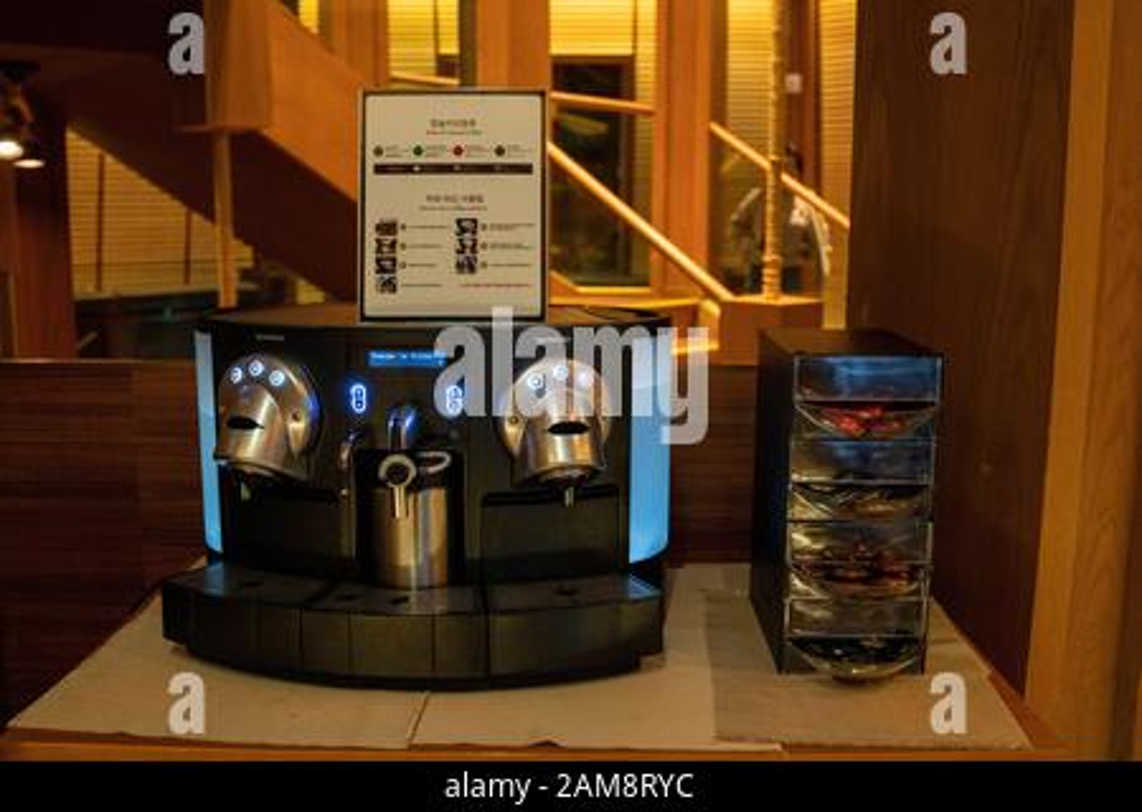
Q1. The black machine housing at (331, 493) width?
A1. 0.55 metres

Q2. From this photo, how wide is the instruction sign at (452, 204)?
A2. 0.22 metres

Q3. The white paper mat at (597, 711) — real length?
A3. 1.13 metres

Q4. Taking depth into account, what's the distance between the white paper mat at (597, 711) and the black machine housing at (331, 493)?
A4. 0.42 metres

